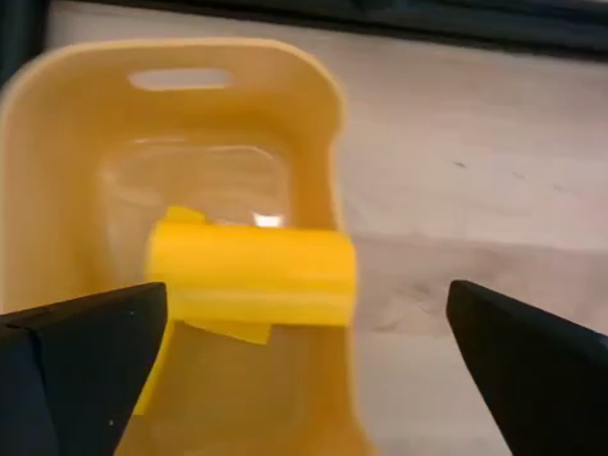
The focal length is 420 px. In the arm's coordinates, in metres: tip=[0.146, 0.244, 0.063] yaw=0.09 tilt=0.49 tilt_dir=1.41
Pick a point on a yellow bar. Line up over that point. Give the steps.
Yellow bar: at (250, 277)
Where the gripper would land: (291, 298)
Gap right in the picture ~ -0.013 m
Gap up in the picture ~ 0.006 m
Picture right, in the arm's axes = (cos(yaw), sin(yaw)) = (cos(0.09), sin(0.09)) = (0.996, 0.090)
Picture up, in the arm's axes = (-sin(yaw), cos(yaw)) = (-0.090, 0.996)
Move = gap right * picture right + gap up * picture up = -0.013 * (0.996, 0.090) + 0.006 * (-0.090, 0.996) = (-0.013, 0.005) m
Target = tip + move = (0.146, 0.244) + (-0.013, 0.005) = (0.133, 0.249) m
Distance to move = sqrt((-0.013)**2 + 0.005**2) = 0.014 m
Already lined up (within 0.02 m)? 0.014 < 0.02, so yes
